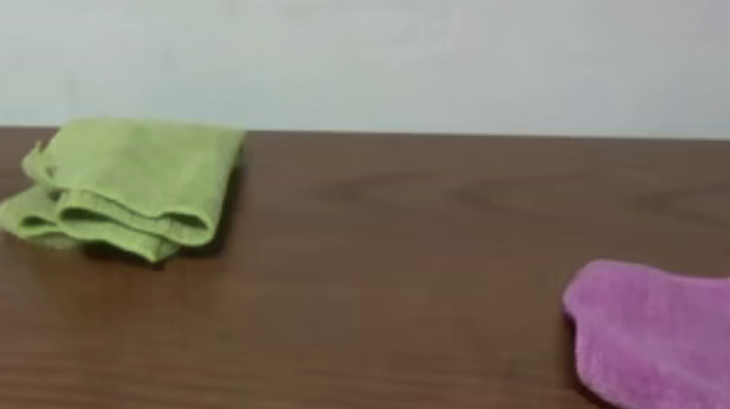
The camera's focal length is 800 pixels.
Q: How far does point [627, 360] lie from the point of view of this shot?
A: 37.6 centimeters
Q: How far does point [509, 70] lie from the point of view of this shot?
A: 63.5 centimeters
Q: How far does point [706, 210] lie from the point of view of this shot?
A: 52.8 centimeters
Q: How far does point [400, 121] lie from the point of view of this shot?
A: 65.6 centimeters
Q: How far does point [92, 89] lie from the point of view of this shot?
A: 65.3 centimeters
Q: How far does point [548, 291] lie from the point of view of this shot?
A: 44.2 centimeters
